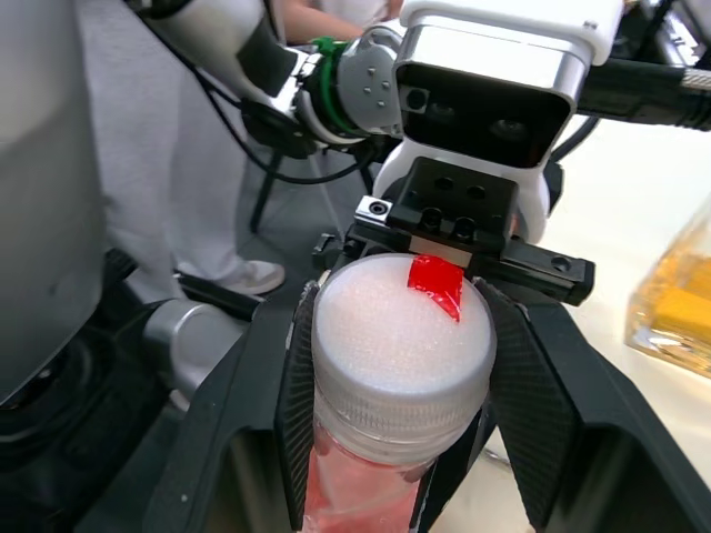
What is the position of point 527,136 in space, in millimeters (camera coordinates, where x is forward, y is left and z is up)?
(104, -41, 30)

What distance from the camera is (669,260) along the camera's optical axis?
303 mm

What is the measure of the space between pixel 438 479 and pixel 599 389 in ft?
0.20

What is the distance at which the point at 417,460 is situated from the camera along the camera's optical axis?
9.1cm

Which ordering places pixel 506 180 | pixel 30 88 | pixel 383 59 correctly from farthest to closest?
pixel 383 59, pixel 30 88, pixel 506 180

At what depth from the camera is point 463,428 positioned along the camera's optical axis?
0.09 meters

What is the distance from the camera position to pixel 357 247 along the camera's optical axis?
13.6 cm

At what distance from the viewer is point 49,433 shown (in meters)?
0.33

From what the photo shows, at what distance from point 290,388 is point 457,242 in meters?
0.07

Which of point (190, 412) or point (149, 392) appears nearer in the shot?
point (190, 412)

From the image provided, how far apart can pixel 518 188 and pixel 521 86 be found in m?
0.05

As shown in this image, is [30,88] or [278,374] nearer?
[278,374]

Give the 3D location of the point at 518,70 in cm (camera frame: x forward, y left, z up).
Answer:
(8.9, -3.3, 4.0)

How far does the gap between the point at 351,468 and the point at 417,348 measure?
3.8 cm

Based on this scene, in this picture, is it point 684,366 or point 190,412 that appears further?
point 684,366

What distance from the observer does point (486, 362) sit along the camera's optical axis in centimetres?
8.1

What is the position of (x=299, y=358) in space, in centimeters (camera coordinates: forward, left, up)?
(7.7, 1.0, -1.7)

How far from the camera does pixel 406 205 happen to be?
0.416ft

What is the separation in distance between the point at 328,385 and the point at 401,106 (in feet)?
0.24

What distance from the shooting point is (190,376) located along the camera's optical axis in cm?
42.0

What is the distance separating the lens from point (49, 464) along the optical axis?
318mm

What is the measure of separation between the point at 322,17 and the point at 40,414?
0.88 meters

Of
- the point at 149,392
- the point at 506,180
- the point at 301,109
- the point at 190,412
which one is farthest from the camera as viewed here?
the point at 149,392
